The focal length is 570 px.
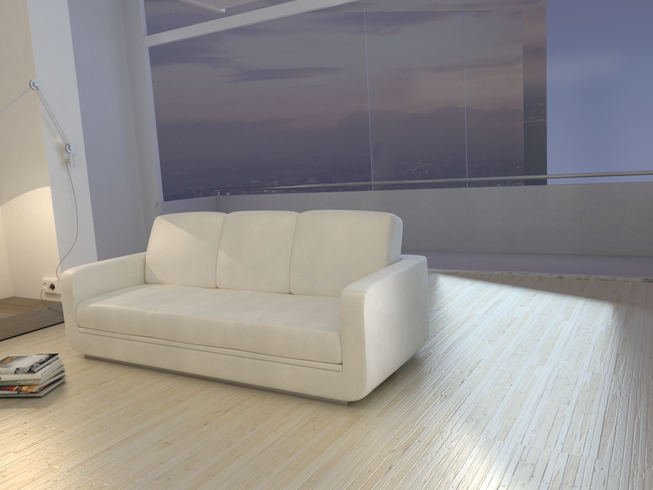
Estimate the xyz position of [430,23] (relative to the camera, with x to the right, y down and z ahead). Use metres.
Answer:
(0.98, -2.09, 5.33)

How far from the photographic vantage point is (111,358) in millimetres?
3433

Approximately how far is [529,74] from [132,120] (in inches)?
196

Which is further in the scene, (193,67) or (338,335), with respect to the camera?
(193,67)

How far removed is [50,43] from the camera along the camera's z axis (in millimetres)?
4375

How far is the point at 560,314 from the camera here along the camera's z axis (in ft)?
12.9

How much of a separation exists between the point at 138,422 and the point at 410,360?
148 centimetres

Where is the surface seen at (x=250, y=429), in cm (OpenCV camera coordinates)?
(-33, 80, 246)

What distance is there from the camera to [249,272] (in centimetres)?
349

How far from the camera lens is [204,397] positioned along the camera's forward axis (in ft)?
9.34

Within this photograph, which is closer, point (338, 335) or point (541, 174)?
point (338, 335)

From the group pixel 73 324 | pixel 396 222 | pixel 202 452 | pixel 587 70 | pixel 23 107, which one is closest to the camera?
pixel 202 452

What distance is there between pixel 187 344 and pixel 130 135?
508 centimetres

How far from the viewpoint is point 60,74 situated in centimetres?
446

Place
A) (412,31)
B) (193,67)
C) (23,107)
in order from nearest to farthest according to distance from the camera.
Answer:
(23,107) < (412,31) < (193,67)

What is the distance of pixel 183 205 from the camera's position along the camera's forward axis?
7.80 metres

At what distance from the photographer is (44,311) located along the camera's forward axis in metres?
4.38

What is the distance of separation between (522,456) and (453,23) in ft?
13.9

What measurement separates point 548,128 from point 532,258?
1168 millimetres

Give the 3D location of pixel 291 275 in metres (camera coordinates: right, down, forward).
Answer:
(-0.21, 0.18, 3.37)

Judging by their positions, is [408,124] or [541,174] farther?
[408,124]

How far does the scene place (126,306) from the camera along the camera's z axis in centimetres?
333

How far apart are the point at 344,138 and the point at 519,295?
281 inches
